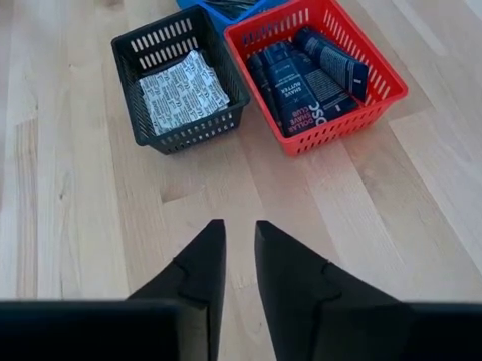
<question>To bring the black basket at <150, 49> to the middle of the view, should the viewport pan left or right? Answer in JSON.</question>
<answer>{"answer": "left"}</answer>
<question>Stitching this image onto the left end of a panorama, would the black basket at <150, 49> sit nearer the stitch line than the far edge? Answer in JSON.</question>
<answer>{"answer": "no"}</answer>
